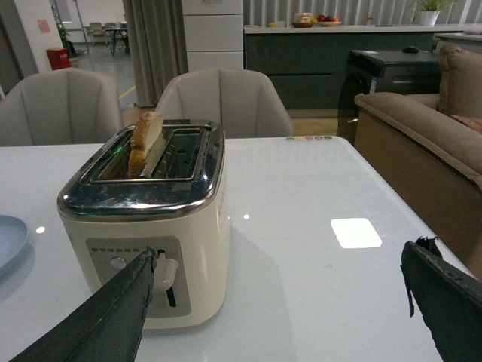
Input: Is the bread or the toaster nearer my end effector?
A) the bread
B) the toaster
Output: B
